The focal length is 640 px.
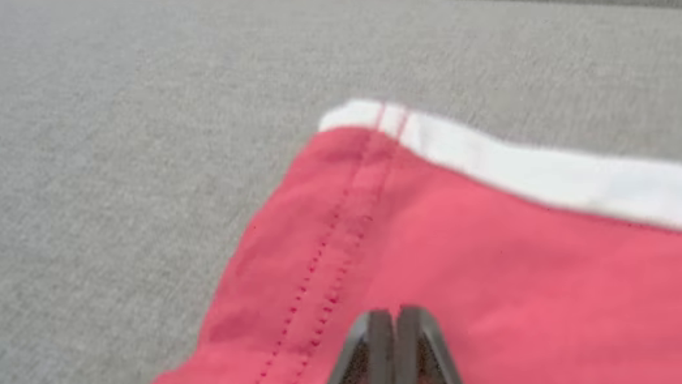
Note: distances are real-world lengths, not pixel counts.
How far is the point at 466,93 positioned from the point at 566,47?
0.143 feet

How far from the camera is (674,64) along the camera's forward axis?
7.81 inches

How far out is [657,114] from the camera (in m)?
0.176

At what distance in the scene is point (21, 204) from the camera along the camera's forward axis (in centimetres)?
19.5

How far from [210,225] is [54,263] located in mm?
41

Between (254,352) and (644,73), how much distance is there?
0.494ft

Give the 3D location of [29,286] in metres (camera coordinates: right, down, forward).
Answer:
(-0.077, 0.024, 0.164)

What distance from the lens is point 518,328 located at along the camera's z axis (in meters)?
0.107

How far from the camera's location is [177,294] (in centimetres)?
15.1

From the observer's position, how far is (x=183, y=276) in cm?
15.6

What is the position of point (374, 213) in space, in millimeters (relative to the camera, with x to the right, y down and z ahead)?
(7, 4, 128)

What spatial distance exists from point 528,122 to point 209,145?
95 millimetres

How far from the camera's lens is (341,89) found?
21.9cm

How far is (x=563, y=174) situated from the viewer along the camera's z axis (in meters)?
0.136

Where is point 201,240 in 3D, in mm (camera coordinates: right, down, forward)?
(-35, 13, 165)

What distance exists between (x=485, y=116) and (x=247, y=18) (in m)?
0.138

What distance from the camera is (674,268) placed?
0.364ft
